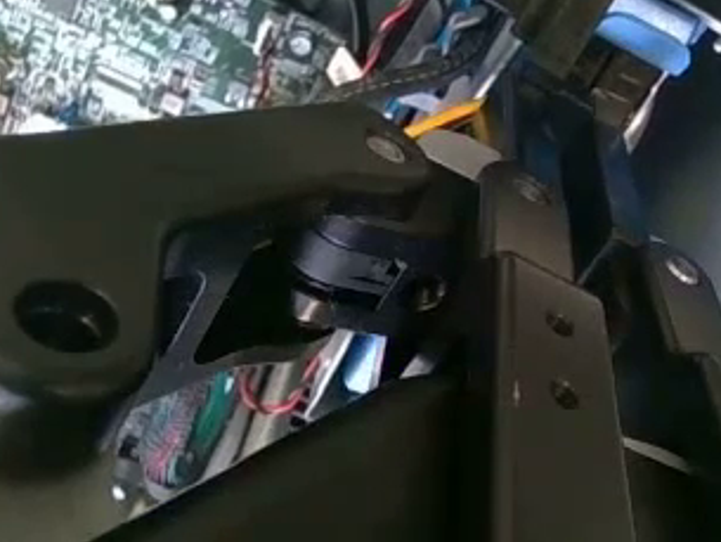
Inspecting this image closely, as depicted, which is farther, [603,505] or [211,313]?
[211,313]

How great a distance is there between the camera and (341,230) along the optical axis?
107 mm

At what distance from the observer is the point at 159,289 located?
7.9 cm

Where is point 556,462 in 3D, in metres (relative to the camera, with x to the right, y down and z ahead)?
(0.016, 0.015, 0.076)

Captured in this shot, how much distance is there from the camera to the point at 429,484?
79 millimetres

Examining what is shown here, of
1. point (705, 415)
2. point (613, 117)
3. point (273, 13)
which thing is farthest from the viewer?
point (273, 13)

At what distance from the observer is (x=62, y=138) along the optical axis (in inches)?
3.46

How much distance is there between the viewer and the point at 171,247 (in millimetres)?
86

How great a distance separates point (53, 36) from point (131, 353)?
0.26 meters

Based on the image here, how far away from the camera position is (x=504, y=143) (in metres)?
0.14

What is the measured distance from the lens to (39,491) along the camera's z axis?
0.07 metres

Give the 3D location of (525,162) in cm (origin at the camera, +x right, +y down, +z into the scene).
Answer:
(2.4, -1.6, 13.6)

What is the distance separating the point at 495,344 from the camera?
3.43 inches

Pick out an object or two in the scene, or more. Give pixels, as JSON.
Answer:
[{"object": "wire plug", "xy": [573, 24]}]

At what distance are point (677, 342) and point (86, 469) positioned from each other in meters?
0.06

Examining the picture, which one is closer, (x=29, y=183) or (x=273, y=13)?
(x=29, y=183)
